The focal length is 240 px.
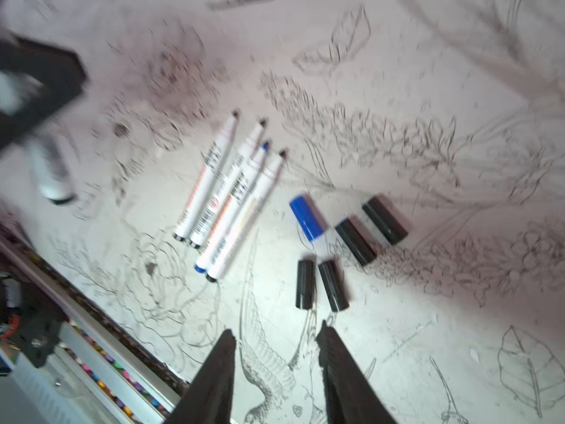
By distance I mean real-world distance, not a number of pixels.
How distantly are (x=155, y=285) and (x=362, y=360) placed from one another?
205 millimetres

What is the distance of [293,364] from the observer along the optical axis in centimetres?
19.9

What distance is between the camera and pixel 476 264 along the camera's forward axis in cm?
16.3

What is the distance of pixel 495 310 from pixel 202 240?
0.729 ft

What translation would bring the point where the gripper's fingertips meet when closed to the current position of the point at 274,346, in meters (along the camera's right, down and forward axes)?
(-0.003, 0.058, 0.109)

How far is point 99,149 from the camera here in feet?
0.909

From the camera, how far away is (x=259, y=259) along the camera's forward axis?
0.211m

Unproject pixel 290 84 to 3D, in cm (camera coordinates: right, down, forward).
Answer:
(0.7, -10.4, 20.6)

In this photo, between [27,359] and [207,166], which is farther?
[27,359]

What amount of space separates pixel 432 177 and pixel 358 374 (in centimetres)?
14.8

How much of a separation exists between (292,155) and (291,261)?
8.4 cm

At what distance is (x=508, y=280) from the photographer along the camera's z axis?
15.8 cm

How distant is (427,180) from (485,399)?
0.453ft

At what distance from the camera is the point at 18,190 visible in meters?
0.326

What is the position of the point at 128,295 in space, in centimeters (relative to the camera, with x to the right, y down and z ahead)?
(-16.8, 8.5, 25.7)

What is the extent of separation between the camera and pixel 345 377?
0.070m

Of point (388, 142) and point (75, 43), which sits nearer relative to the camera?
point (388, 142)

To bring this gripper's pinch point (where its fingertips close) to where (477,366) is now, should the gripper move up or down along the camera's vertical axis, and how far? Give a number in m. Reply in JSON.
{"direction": "down", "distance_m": 0.046}

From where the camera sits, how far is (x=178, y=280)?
23.7cm

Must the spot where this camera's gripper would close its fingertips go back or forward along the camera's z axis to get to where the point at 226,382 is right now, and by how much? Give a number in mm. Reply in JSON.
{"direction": "back", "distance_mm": 17}

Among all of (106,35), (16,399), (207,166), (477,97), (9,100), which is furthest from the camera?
(16,399)

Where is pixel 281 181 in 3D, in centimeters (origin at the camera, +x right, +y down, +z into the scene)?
(-0.1, -2.5, 20.6)

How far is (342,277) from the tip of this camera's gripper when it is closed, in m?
0.106

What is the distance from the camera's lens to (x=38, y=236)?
0.308m

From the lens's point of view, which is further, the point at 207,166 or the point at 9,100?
the point at 207,166

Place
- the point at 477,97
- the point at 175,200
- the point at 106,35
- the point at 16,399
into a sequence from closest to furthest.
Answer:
1. the point at 477,97
2. the point at 175,200
3. the point at 106,35
4. the point at 16,399

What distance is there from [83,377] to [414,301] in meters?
0.356
